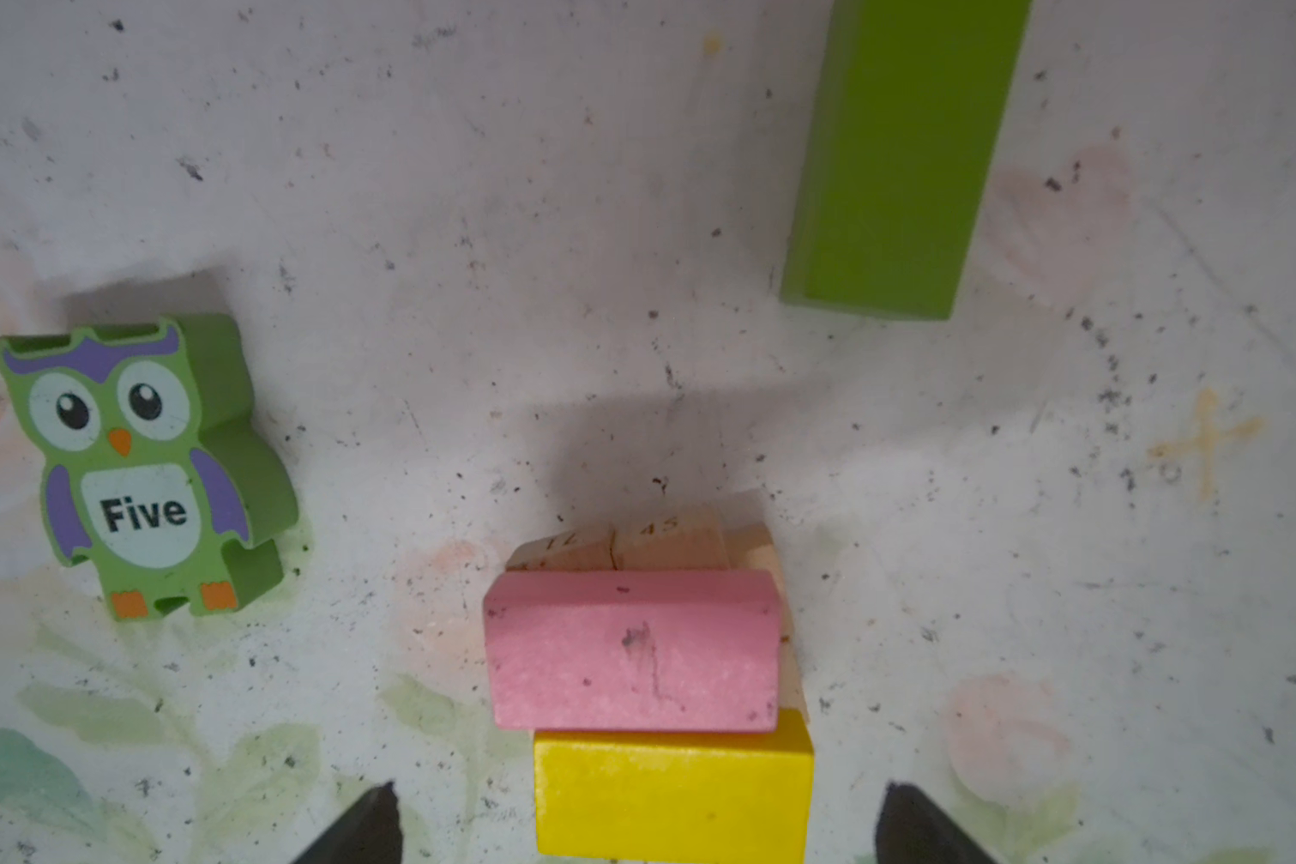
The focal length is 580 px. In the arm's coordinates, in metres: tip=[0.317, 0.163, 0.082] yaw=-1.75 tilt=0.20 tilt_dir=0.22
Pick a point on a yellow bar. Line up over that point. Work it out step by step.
Yellow bar: pixel (670, 801)
Where the gripper would land: (644, 711)
Error right in the picture ≈ 0.006 m
Error up in the picture ≈ -0.020 m
Picture right, in the arm's axes = (cos(yaw), sin(yaw)) = (cos(-1.75), sin(-1.75)) = (-0.178, -0.984)
Picture up, in the arm's axes = (-sin(yaw), cos(yaw)) = (0.984, -0.178)
Move = error right × picture right + error up × picture up = 0.006 × (-0.178, -0.984) + (-0.020) × (0.984, -0.178) = (-0.021, -0.002) m
Goal = tip + move = (0.317, 0.163) + (-0.021, -0.002) = (0.296, 0.161) m
Length of the move = √((-0.021)² + (-0.002)²) = 0.021 m
Lined up to begin with (within 0.02 m)? 0.021 ≥ 0.02, so no
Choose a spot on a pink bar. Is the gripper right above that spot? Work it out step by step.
Pink bar: pixel (631, 649)
Where the gripper would land: (644, 711)
Error right in the picture ≈ -0.002 m
Error up in the picture ≈ 0.013 m
Picture right, in the arm's axes = (cos(yaw), sin(yaw)) = (cos(-1.75), sin(-1.75)) = (-0.178, -0.984)
Picture up, in the arm's axes = (-sin(yaw), cos(yaw)) = (0.984, -0.178)
Move = error right × picture right + error up × picture up = -0.002 × (-0.178, -0.984) + 0.013 × (0.984, -0.178) = (0.013, 0.000) m
Goal = tip + move = (0.317, 0.163) + (0.013, 0.000) = (0.330, 0.163) m
Length of the move = √(0.013² + 0.000²) = 0.013 m
Lined up (within 0.02 m)? 0.013 < 0.02, so yes
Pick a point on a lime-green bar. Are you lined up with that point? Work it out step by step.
Lime-green bar: pixel (901, 123)
Where the gripper would land: (644, 711)
Error right in the picture ≈ 0.046 m
Error up in the picture ≈ 0.105 m
Picture right, in the arm's axes = (cos(yaw), sin(yaw)) = (cos(-1.75), sin(-1.75)) = (-0.178, -0.984)
Picture up, in the arm's axes = (-sin(yaw), cos(yaw)) = (0.984, -0.178)
Move = error right × picture right + error up × picture up = 0.046 × (-0.178, -0.984) + 0.105 × (0.984, -0.178) = (0.095, -0.064) m
Goal = tip + move = (0.317, 0.163) + (0.095, -0.064) = (0.412, 0.099) m
Length of the move = √(0.095² + (-0.064)²) = 0.115 m
Lined up (within 0.02 m)? 0.115 ≥ 0.02, so no
